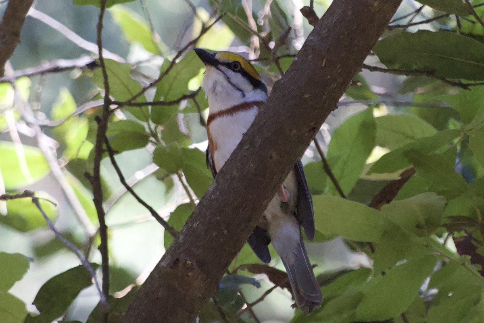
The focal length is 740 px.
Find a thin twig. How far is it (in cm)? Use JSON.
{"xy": [421, 73], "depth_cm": 39.9}
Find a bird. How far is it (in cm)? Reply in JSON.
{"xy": [291, 195], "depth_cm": 48.8}
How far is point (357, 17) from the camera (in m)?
0.347
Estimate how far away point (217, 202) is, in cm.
34.4
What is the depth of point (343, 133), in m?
0.445
